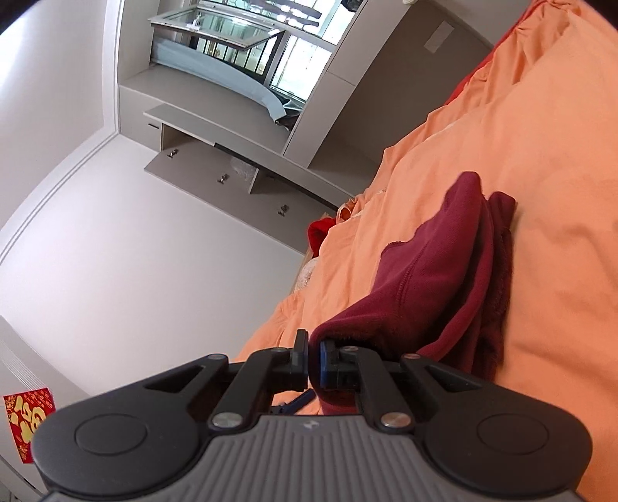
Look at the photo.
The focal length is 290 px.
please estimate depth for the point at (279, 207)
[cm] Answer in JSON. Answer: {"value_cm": 237.4}
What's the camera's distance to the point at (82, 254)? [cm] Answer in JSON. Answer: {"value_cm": 157.9}
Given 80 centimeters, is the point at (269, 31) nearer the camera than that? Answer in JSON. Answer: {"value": false}
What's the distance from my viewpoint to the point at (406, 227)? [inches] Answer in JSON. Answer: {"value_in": 16.3}
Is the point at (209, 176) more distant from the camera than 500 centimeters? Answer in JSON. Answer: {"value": false}
